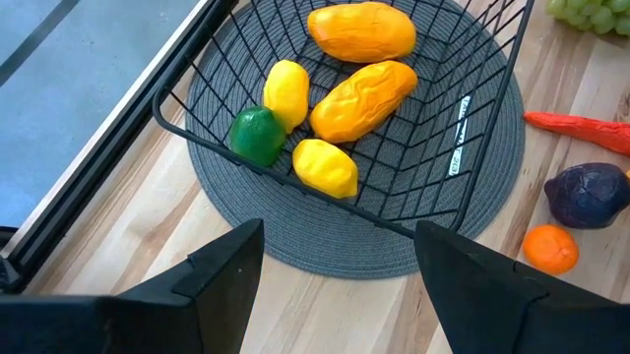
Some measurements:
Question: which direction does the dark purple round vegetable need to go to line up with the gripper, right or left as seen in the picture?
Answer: left

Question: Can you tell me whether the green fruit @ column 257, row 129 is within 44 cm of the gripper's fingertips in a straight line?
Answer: yes

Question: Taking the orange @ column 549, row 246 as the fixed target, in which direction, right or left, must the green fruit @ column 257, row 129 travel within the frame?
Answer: right

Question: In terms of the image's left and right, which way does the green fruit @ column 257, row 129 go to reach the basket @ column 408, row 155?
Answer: right

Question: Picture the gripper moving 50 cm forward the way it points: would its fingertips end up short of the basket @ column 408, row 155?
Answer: no

